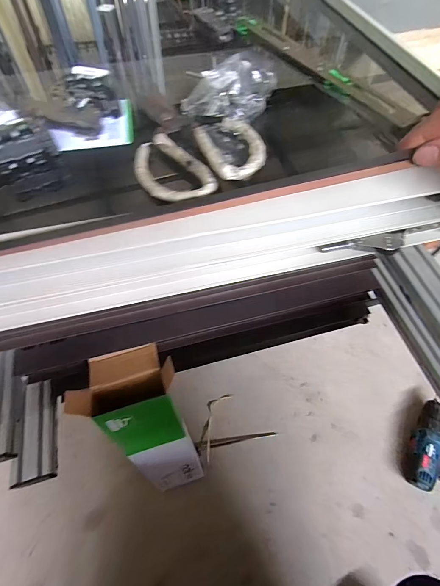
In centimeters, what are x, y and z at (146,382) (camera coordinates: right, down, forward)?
(-9.3, 11.3, 38.9)

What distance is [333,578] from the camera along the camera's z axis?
22.01 inches

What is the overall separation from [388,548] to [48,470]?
0.623 metres

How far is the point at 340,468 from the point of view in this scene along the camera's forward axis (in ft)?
2.149

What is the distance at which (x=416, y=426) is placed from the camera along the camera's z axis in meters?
0.660

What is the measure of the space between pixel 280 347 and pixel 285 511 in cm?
34.7

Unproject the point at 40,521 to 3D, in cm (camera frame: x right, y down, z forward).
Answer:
(-35.7, 45.6, 61.3)

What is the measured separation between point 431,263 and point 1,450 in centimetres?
56.2

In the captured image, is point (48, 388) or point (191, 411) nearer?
point (48, 388)

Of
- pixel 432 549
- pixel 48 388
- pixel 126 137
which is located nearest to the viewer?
pixel 126 137

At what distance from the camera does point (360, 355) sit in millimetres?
763

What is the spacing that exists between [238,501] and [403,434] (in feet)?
1.267

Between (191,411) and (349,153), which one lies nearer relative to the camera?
(349,153)

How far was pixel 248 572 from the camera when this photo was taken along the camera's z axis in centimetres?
59.0

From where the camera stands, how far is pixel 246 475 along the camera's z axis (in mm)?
657

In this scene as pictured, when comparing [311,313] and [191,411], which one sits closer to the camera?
[311,313]

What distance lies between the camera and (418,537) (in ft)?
1.975

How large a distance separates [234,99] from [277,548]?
75.3 cm

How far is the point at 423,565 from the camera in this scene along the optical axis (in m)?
0.579

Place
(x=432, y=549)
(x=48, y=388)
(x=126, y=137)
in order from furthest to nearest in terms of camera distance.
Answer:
1. (x=432, y=549)
2. (x=48, y=388)
3. (x=126, y=137)

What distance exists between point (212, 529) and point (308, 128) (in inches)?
31.04

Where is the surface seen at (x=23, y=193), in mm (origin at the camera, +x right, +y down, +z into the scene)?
(-186, -94, 291)

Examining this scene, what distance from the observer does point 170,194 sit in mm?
247
